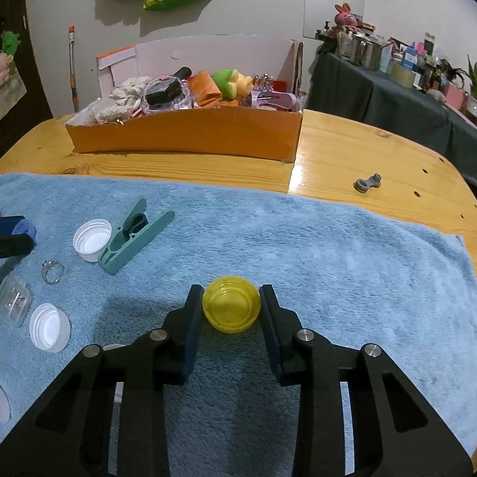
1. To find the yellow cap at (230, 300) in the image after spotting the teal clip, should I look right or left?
right
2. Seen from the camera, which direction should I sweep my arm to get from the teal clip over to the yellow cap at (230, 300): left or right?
right
